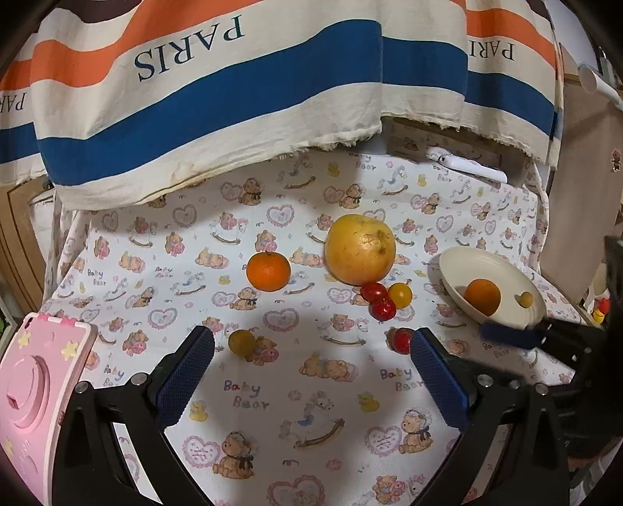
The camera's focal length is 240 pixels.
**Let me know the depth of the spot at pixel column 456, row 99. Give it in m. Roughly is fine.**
Roughly 0.20 m.

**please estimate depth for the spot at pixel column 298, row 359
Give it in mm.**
Maybe 197 mm.

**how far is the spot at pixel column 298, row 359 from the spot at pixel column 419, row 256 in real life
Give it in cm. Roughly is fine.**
It comes to 26 cm.

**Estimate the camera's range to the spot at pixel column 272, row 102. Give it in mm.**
About 189 mm from the camera.

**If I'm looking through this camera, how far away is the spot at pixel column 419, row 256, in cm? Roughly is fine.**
I'd estimate 36 cm.

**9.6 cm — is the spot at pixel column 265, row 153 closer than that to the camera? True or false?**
false

